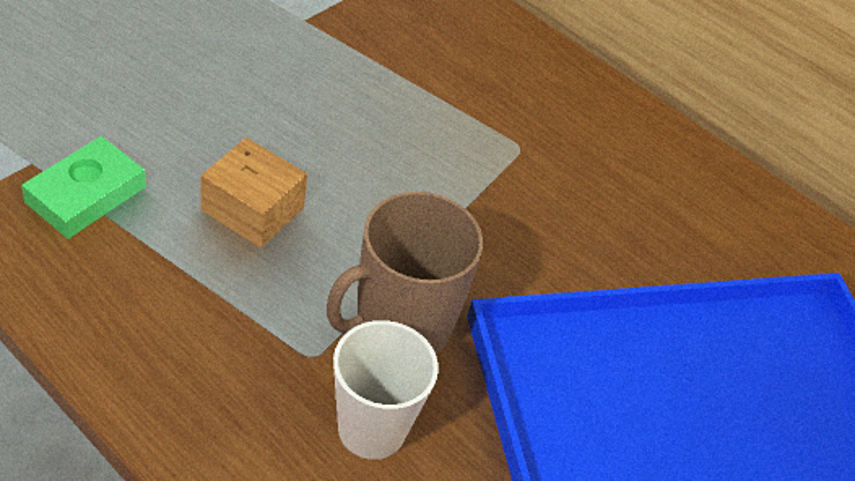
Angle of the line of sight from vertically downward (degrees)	41
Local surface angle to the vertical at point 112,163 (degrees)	90
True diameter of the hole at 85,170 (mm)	27
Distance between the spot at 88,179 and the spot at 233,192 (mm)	125
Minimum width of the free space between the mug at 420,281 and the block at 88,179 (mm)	206
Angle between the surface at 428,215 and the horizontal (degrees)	89
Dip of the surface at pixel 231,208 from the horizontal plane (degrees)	90
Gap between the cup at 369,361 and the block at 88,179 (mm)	253
